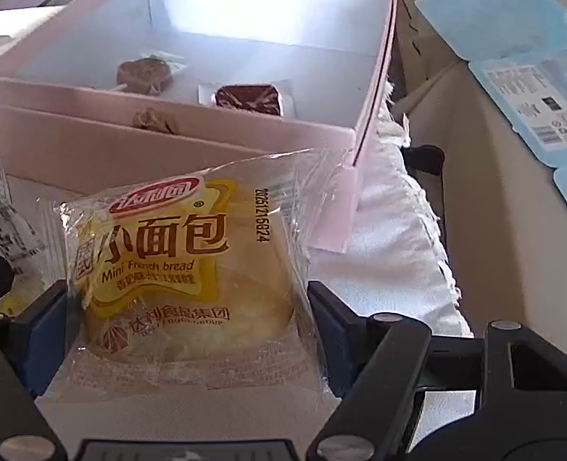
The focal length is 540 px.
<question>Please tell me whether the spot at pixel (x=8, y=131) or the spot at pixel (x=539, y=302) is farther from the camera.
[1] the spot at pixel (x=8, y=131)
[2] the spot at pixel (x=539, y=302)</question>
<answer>2</answer>
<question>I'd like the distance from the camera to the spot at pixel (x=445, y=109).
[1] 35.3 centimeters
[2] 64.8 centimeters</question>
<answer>2</answer>
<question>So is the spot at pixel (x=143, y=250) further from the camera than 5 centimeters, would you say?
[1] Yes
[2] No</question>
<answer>1</answer>
